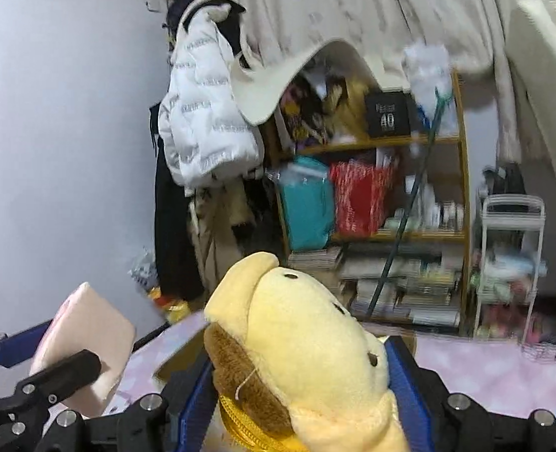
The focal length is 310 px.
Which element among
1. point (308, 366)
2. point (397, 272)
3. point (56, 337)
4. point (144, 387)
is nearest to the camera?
point (308, 366)

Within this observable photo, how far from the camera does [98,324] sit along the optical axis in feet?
0.515

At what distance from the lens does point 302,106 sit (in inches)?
40.95

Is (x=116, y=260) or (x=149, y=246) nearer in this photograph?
(x=116, y=260)

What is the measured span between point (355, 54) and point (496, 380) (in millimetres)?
1000

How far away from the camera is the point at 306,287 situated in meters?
0.117

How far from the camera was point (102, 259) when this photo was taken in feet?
3.794

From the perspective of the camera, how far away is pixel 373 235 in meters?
1.041

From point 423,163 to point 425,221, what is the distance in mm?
237

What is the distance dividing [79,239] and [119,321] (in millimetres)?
1157

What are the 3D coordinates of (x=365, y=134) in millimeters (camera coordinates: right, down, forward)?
(303, -329, 1033)

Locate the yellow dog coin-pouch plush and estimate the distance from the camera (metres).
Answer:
(307, 360), 0.091 metres

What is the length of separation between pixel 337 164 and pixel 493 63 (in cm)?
71.8

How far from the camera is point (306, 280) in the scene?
12.1 centimetres

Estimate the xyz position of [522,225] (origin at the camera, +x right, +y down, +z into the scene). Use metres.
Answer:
(0.652, -0.022, 0.639)

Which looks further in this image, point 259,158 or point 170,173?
point 170,173

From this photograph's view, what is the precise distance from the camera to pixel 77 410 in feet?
0.408

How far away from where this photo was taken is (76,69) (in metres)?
1.015
